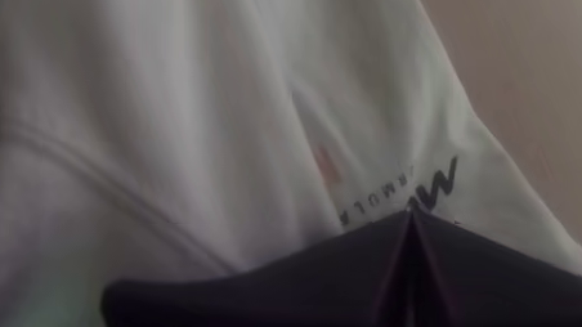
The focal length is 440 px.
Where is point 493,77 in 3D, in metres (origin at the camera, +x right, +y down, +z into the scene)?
(0.084, -0.036, 0.169)

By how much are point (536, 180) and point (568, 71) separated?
74 millimetres

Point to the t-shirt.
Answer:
(106, 84)

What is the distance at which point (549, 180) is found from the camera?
16.9cm

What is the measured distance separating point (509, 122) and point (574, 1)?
0.400ft

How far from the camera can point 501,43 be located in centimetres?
17.6

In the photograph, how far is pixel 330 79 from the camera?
13.3 cm

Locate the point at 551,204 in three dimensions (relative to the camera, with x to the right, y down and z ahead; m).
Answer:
(0.110, 0.020, 0.167)

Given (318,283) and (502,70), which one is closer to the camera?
(318,283)

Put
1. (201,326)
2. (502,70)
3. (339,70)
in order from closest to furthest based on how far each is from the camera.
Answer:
(201,326), (339,70), (502,70)

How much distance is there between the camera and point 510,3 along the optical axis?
186 mm

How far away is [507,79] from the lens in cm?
17.3

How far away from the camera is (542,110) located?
0.177 m

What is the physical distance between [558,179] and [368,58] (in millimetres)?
109

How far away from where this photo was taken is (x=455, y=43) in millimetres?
165

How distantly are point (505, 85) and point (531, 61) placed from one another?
28 mm

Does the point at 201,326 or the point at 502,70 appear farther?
the point at 502,70

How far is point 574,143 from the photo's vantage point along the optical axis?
0.594ft
